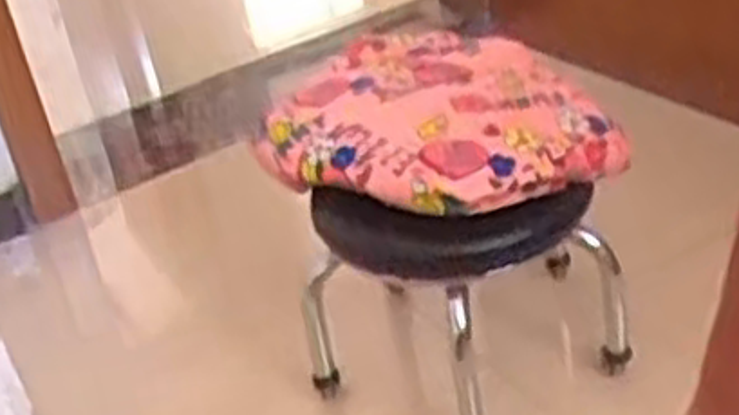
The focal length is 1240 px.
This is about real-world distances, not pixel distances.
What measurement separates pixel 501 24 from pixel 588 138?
671 mm

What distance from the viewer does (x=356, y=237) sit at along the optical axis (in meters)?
1.335

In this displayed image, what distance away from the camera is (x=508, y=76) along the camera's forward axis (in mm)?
1390

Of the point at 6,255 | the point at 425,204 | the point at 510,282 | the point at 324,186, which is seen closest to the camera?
the point at 425,204

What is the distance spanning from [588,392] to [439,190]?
0.378 meters

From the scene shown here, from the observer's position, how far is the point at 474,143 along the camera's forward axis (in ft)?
4.197

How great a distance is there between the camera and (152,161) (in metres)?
2.337

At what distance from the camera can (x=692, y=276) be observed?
149.6 cm

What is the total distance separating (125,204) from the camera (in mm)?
2121

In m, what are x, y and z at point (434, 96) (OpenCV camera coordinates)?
(0.071, -0.119, 1.340)

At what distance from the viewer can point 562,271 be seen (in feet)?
5.019

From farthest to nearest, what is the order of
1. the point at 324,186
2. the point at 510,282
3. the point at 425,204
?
1. the point at 510,282
2. the point at 324,186
3. the point at 425,204

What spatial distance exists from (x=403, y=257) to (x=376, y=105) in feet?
0.541

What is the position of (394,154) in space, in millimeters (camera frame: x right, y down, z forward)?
(27, -55, 1280)

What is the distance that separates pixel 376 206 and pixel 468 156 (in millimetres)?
130

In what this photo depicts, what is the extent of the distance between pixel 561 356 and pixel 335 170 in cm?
39.1

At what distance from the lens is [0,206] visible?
208.7cm

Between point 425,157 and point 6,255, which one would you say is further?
point 6,255

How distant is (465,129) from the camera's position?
129.3 centimetres

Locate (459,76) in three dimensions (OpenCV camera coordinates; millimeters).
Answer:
(102, -146, 1390)

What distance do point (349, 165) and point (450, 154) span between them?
126 mm

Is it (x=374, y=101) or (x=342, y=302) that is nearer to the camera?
(x=374, y=101)
